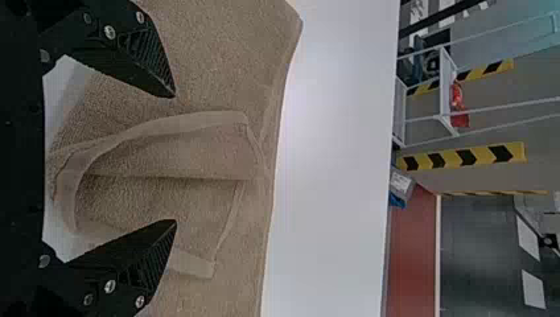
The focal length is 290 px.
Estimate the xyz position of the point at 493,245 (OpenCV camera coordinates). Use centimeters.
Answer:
(287.3, 120.7, 390.4)

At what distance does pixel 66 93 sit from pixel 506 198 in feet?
19.967

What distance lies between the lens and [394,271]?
82.99 inches

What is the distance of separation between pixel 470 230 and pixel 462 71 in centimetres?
209.5

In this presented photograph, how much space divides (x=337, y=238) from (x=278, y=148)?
0.168m

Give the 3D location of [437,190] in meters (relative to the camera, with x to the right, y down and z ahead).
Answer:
(1.401, 0.307, 2.603)

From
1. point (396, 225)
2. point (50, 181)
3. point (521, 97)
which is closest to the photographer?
point (50, 181)

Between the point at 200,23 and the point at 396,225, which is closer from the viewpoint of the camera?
the point at 200,23

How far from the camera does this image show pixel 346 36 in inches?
19.72

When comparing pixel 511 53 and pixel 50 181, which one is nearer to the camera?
pixel 50 181

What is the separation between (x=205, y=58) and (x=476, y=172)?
2297 mm

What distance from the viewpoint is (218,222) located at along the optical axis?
276 millimetres

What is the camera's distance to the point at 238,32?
31.5 cm

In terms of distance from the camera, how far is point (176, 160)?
0.248m

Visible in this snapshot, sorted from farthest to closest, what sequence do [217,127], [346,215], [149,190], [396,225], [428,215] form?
[428,215], [396,225], [346,215], [217,127], [149,190]

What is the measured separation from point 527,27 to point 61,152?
2528mm

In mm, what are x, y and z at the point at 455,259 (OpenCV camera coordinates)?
(1728, 1036, 2877)

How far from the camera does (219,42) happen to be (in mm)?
300

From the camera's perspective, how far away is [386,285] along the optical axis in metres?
2.014

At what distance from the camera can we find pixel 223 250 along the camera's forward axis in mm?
277

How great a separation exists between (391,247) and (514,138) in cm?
107.1

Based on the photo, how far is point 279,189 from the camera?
35.0cm

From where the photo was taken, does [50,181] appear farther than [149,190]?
No
